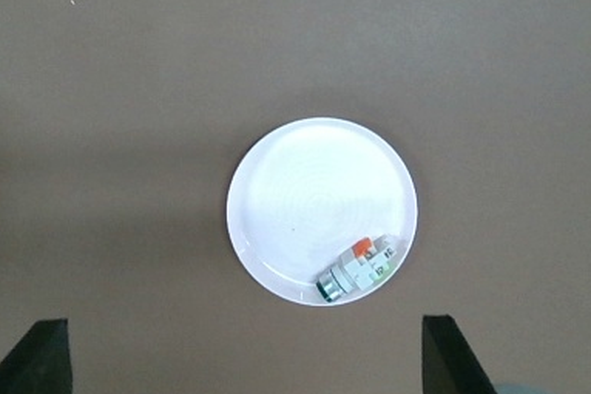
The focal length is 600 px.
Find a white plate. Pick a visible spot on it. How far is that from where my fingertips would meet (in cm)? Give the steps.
Where the fingertips would meet: at (246, 328), depth ~ 16.4 cm
White plate: at (321, 184), depth ~ 58.9 cm
Ahead = object depth - fingertip depth = 58.9 - 16.4 = 42.5 cm
Right of the fingertips ~ 4.6 cm
Down from the fingertips ~ 1.3 cm
Straight-line distance = sqrt(ahead**2 + right**2 + down**2) = sqrt(42.5**2 + 4.6**2 + 1.3**2) = 42.8 cm
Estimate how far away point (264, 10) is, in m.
0.584
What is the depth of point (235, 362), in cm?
60.3
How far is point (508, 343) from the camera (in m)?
0.597
